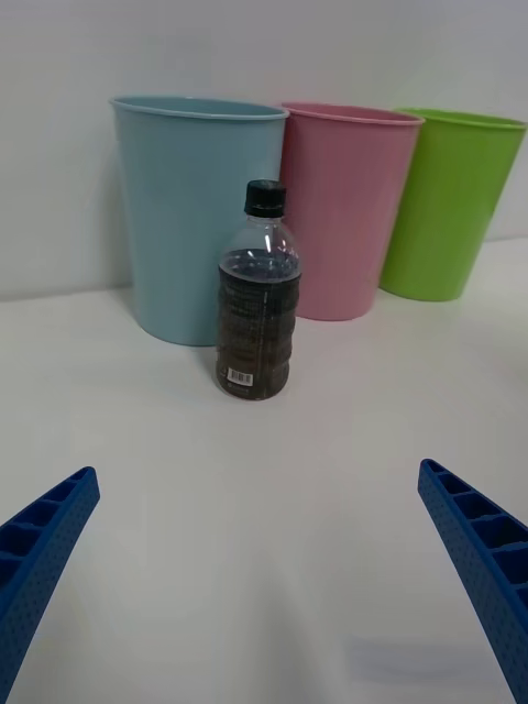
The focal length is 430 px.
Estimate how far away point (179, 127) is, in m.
0.340
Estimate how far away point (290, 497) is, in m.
0.299
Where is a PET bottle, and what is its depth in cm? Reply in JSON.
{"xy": [256, 318], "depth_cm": 34.6}
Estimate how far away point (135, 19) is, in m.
0.421
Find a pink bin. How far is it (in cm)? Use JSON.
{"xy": [348, 204], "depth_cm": 45.0}
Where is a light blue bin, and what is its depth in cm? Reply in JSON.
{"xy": [191, 209], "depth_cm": 38.1}
